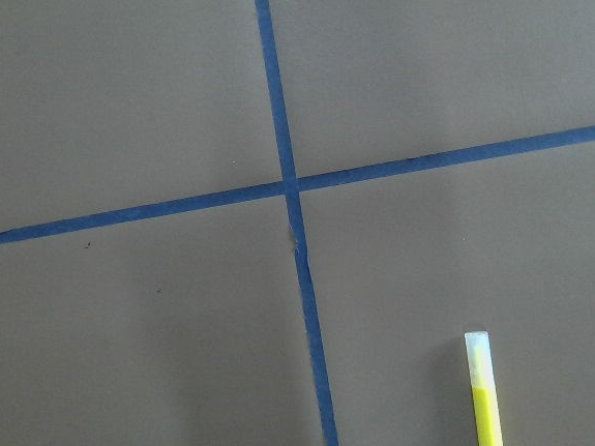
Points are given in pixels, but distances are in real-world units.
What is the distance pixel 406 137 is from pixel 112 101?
22.1 cm

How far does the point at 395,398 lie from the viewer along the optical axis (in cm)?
33.7

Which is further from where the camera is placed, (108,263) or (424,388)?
(108,263)

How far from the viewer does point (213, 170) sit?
0.356 metres

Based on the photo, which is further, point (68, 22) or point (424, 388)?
point (68, 22)

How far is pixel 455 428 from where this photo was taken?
33.2 cm

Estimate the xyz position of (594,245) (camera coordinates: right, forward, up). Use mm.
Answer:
(205, 326, -16)

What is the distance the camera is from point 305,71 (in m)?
0.352

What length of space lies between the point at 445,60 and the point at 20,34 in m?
0.324

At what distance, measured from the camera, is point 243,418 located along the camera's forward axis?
34.7 cm

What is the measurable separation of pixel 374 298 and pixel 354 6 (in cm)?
21.2

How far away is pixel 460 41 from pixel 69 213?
31.5 centimetres

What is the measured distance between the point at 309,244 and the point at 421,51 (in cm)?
16.0

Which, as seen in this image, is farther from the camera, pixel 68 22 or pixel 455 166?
pixel 68 22

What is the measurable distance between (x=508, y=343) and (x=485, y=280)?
4.6 centimetres

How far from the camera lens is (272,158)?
0.352m

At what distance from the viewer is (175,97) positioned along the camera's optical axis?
1.185ft

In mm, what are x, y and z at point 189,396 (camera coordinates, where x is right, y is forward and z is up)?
(-79, 352, -128)

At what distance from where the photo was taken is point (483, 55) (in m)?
0.339

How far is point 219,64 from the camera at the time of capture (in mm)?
359

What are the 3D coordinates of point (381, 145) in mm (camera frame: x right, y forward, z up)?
(60, 344, 56)
